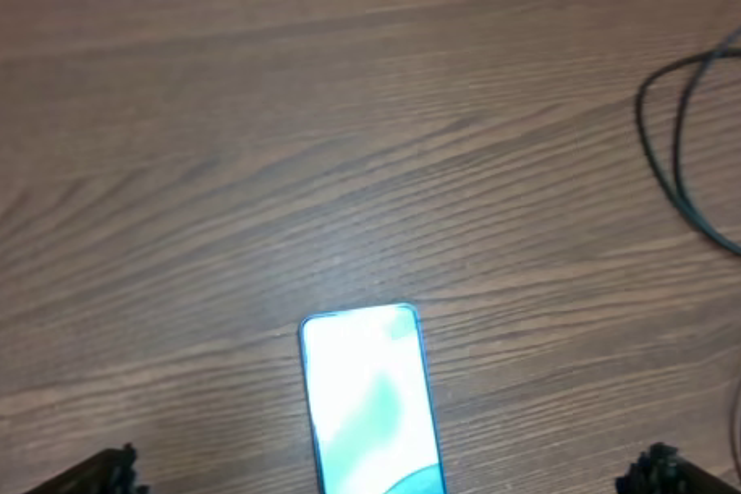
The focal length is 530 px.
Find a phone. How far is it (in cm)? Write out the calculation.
Pixel: (371, 412)
Edge pixels: (315, 451), (435, 432)
Span in pixels = √((435 − 315)² + (451 − 432)²) = 121 px
Physical span ≈ 7.5 cm
Distance = focal length × physical span ÷ span in pixels = 530 × 7.5 ÷ 121 = 32.9 cm
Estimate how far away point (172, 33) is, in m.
0.359
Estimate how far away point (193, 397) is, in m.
0.317
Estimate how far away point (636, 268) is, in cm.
38.5
